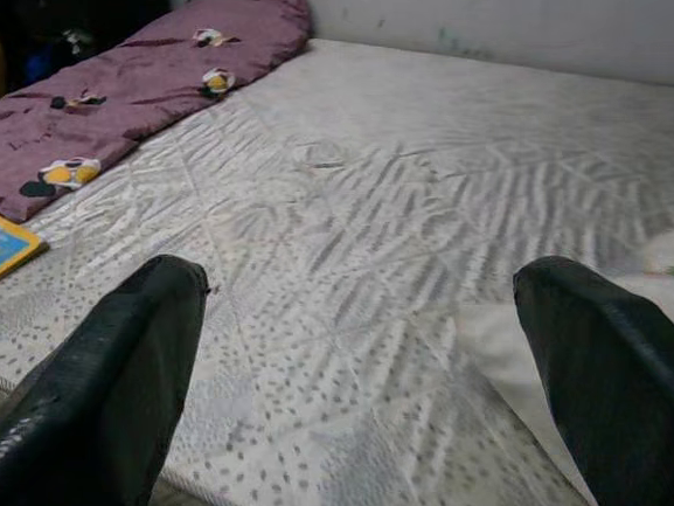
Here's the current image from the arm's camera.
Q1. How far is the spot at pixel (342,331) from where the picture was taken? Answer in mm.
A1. 529 mm

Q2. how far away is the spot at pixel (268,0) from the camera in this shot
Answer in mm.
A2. 1365 mm

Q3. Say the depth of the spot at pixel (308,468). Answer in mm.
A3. 409 mm

